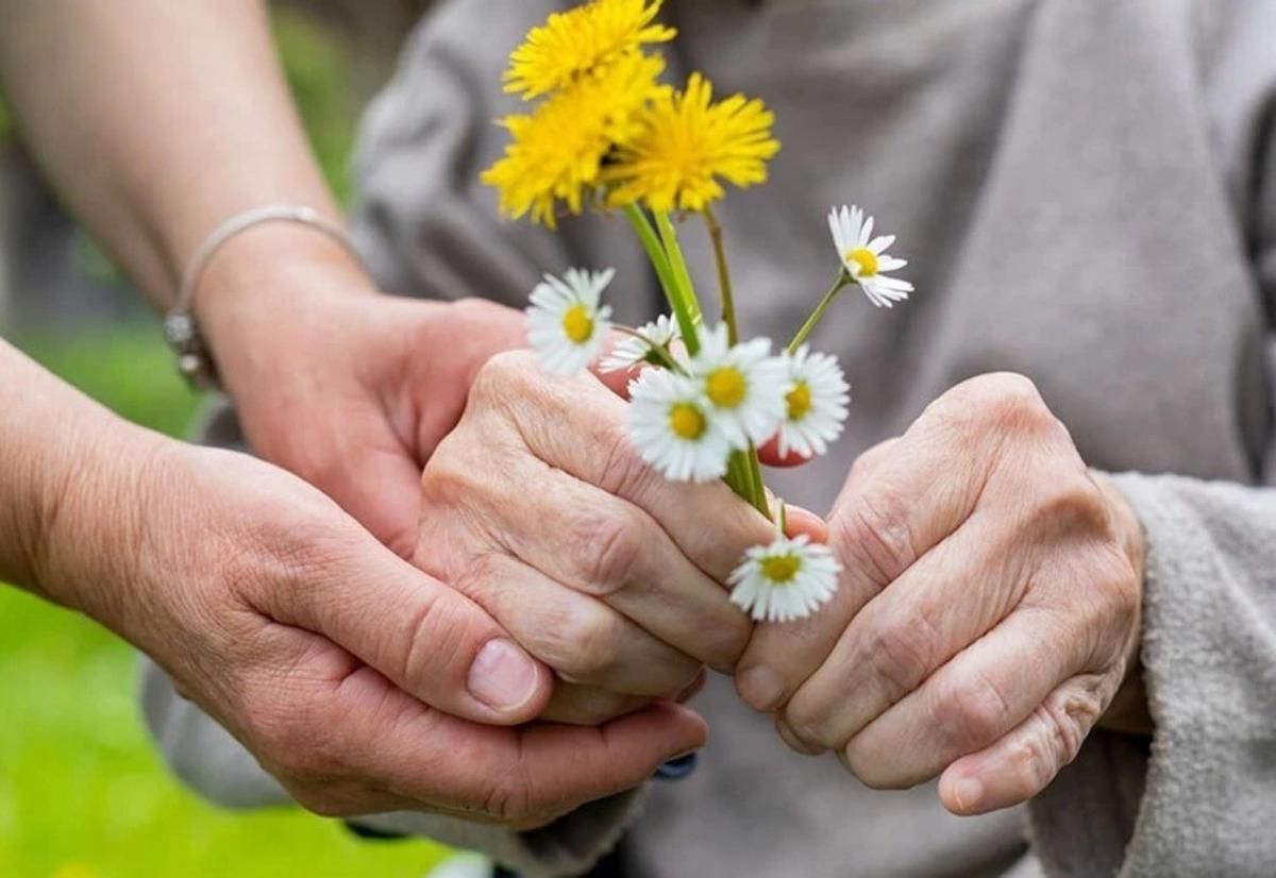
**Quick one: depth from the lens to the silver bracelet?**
Roughly 0.599 meters.

